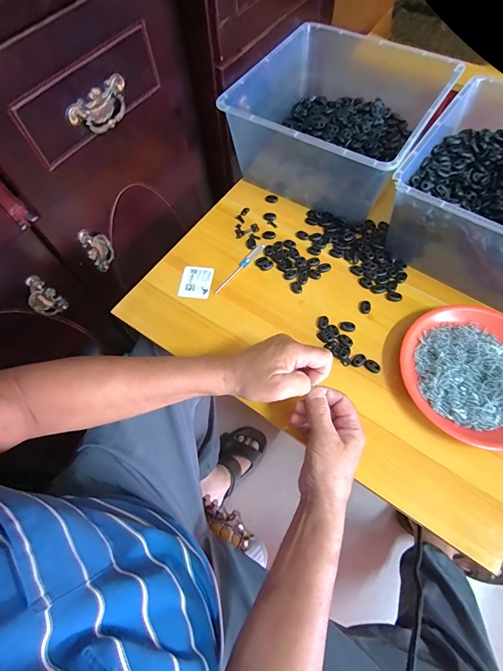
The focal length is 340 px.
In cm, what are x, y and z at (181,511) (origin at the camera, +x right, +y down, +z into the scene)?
(-10.0, 25.4, 48.7)

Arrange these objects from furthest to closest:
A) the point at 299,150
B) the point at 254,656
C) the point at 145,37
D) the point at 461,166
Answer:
the point at 299,150 > the point at 461,166 > the point at 145,37 > the point at 254,656

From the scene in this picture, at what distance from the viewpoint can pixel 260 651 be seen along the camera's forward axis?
0.301 metres

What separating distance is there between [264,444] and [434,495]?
53.4cm

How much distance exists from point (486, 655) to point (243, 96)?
90.9 cm

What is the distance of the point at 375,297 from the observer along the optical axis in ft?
1.724

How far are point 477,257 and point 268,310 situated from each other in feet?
0.981

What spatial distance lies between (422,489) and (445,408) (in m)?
0.105

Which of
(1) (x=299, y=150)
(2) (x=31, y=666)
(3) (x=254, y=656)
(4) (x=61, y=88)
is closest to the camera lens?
(2) (x=31, y=666)

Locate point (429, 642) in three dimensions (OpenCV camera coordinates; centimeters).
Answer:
(23.7, 40.8, 45.0)

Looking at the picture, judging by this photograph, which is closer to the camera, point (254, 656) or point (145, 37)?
point (254, 656)

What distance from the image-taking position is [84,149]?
433 millimetres

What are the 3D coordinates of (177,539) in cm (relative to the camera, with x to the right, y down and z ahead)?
(-8.1, 22.1, 36.7)

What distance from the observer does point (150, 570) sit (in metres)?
0.310

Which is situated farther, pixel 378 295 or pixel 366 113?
pixel 366 113

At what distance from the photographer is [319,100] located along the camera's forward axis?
689mm

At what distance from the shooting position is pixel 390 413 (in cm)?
45.4

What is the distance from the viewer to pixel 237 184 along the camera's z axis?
65.2 centimetres

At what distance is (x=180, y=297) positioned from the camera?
21.29 inches

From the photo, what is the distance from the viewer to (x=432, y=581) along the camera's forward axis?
570 millimetres

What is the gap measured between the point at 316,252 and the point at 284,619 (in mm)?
482

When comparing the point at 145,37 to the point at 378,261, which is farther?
the point at 378,261
